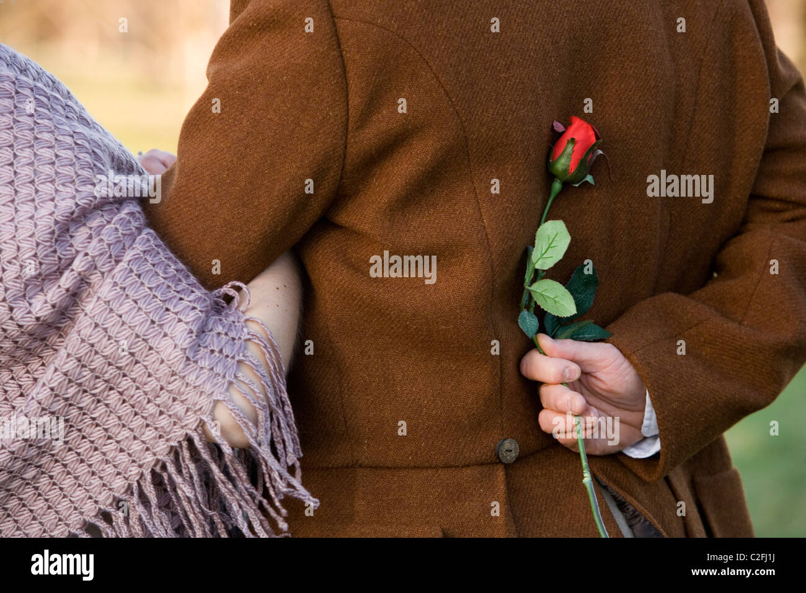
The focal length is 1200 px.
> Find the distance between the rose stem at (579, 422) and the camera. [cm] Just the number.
93.6
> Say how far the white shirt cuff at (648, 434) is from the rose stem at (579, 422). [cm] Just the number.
8.4
